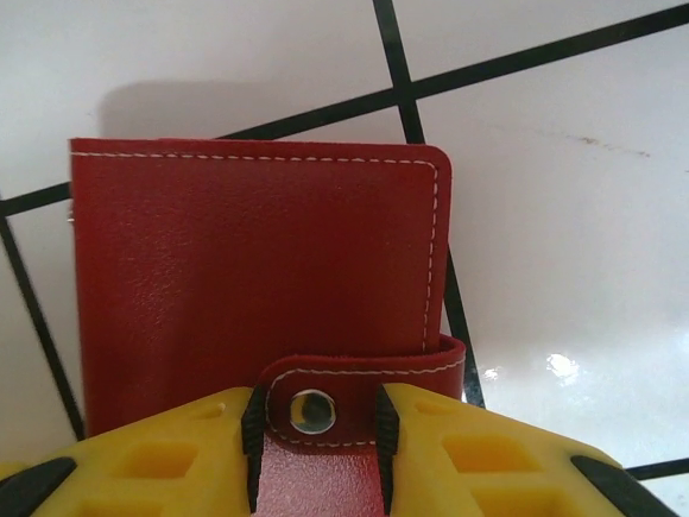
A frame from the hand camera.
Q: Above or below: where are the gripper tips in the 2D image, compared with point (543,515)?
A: In the 2D image, the gripper tips are above point (543,515).
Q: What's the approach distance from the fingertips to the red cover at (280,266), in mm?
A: That'd be 12 millimetres.
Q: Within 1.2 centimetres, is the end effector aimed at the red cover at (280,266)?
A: no
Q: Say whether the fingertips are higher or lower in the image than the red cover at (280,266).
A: The fingertips are lower in the image.
